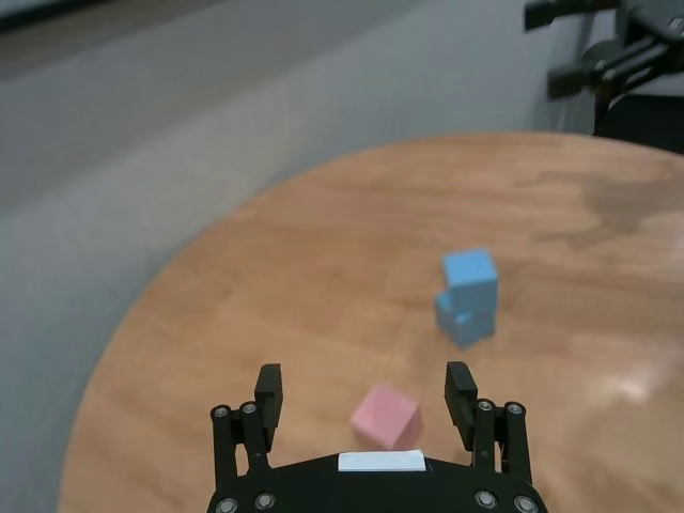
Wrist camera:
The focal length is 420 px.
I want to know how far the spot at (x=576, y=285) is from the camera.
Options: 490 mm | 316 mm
316 mm
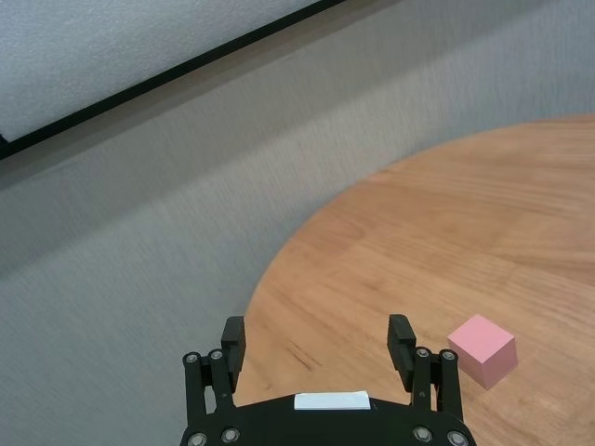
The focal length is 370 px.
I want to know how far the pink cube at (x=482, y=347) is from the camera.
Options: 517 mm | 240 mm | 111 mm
240 mm
